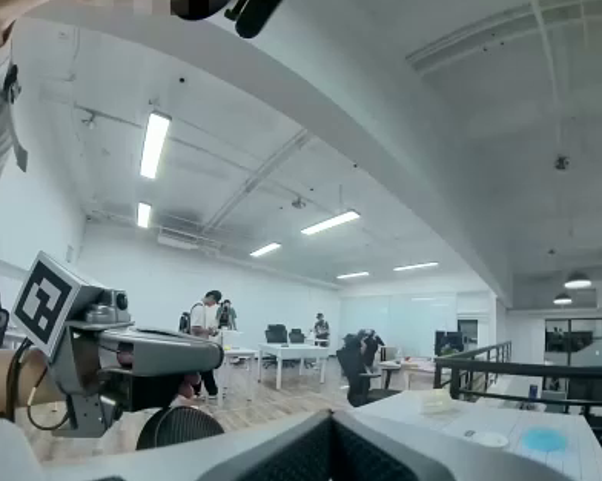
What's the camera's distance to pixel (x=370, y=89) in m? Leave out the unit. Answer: 1.31
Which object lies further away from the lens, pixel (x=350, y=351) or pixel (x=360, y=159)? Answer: pixel (x=350, y=351)
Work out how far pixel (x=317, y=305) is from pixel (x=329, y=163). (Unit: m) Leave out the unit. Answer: 4.49
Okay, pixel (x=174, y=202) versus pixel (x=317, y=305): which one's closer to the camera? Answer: pixel (x=174, y=202)
